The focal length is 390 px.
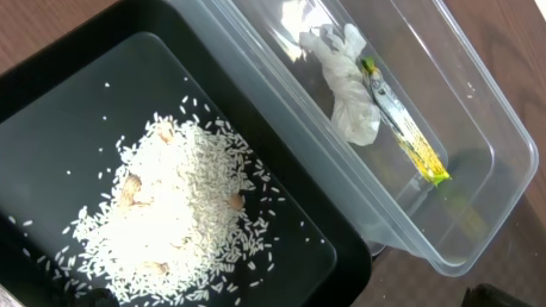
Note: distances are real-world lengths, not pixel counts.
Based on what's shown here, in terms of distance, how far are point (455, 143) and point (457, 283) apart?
0.490 feet

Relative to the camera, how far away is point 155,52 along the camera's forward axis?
29.9cm

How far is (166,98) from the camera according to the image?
0.30 meters

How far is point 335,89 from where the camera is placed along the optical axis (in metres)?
0.32

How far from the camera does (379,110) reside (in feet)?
1.04

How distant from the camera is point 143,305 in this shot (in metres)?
0.28

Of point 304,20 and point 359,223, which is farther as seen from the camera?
point 304,20

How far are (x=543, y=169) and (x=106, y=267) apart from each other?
0.47 meters

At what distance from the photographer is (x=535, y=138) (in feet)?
1.45

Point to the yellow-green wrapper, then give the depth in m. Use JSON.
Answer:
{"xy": [411, 148], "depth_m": 0.333}

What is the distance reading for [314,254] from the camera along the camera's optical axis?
12.90 inches

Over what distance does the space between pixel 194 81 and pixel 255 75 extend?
0.259 feet

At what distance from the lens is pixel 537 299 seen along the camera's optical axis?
16.49 inches

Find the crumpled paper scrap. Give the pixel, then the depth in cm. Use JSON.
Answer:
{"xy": [346, 75], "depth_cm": 31.5}

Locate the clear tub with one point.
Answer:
(477, 99)

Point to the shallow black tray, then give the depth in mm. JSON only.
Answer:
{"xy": [25, 158], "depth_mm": 262}

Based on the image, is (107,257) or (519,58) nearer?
(107,257)

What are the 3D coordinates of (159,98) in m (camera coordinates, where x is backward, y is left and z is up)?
(-0.296, 0.085, 0.041)

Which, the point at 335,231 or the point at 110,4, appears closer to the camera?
the point at 110,4

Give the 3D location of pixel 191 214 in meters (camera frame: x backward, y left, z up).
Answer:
(-0.294, 0.062, -0.047)

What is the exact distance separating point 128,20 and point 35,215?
148mm
